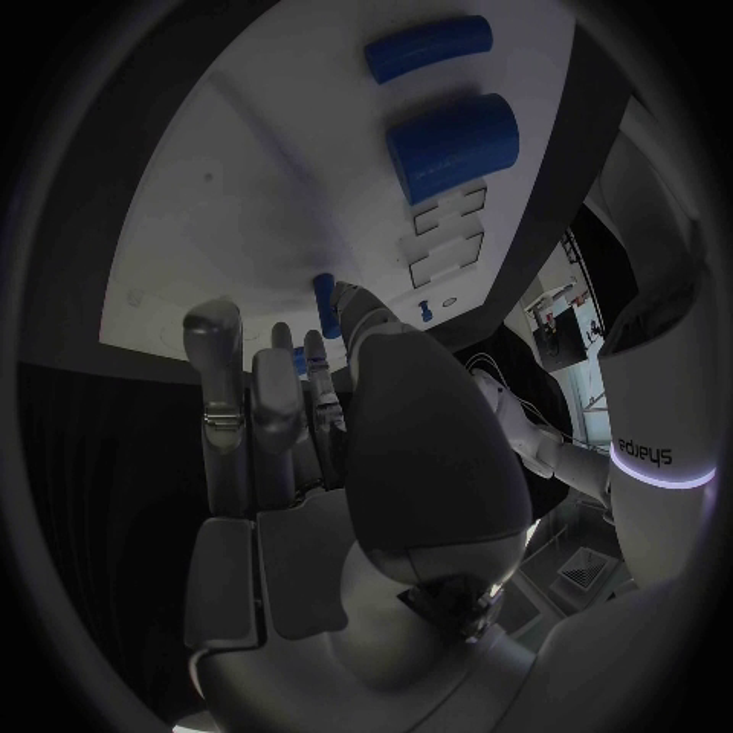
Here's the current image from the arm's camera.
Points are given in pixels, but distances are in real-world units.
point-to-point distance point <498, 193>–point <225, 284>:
0.21 m
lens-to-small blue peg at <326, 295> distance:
0.14 m
